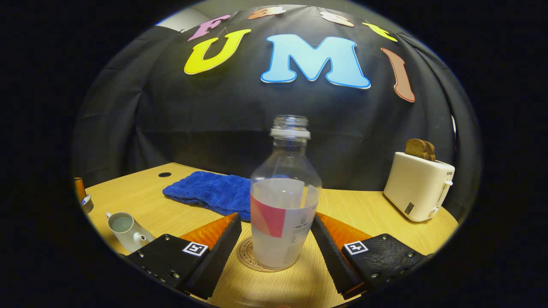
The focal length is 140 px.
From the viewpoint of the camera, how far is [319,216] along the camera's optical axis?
0.129m

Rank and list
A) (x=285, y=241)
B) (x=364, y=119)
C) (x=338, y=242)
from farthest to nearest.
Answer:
1. (x=364, y=119)
2. (x=285, y=241)
3. (x=338, y=242)

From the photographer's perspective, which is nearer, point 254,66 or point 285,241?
point 285,241

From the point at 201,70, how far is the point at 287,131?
0.591m

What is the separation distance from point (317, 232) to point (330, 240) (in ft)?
0.104

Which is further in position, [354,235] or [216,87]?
[216,87]

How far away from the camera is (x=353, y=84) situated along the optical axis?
31.6 centimetres

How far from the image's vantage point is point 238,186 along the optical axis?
31.4cm

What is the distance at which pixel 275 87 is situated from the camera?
379mm

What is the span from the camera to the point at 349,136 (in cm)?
35.8

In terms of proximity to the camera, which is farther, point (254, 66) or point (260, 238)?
point (254, 66)

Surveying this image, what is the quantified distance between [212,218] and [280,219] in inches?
7.75

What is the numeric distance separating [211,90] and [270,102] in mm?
247

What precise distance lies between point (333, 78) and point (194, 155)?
61.0 centimetres

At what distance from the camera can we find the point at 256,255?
0.120 metres

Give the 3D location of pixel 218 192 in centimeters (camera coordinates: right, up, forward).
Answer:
(-12.7, -8.9, 27.9)

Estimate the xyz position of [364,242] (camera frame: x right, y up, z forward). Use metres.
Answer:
(0.063, -0.068, 0.063)

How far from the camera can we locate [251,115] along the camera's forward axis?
415 mm

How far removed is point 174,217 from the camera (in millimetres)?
192

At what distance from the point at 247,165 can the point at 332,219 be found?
0.373 meters

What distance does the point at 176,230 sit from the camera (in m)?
0.158

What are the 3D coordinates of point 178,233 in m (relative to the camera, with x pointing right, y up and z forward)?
(-0.165, -0.147, 0.153)

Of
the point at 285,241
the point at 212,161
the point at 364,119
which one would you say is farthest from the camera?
the point at 212,161
